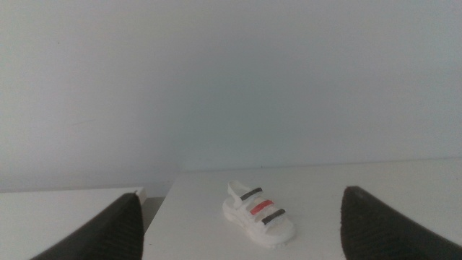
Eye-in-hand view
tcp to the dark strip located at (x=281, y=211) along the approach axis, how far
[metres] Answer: about 0.278 m
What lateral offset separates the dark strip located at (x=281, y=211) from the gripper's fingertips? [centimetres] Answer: 6.6 cm to the right
